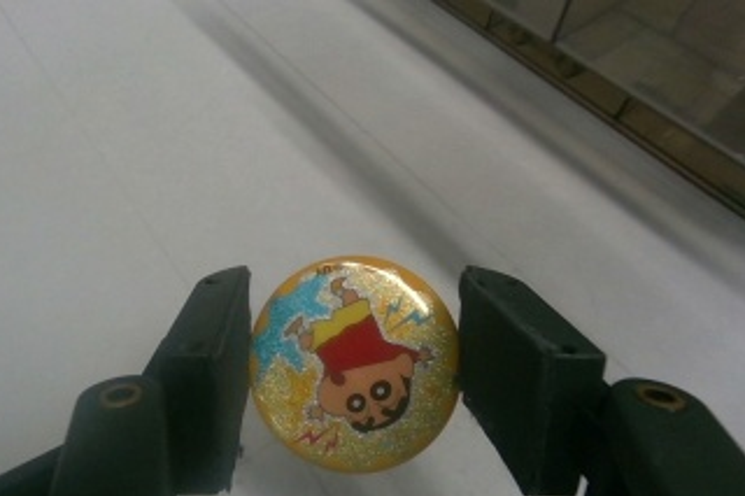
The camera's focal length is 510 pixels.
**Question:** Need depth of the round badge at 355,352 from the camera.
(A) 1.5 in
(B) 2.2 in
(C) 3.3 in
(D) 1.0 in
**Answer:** (C) 3.3 in

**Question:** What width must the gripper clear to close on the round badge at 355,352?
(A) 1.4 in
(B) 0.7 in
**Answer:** (A) 1.4 in

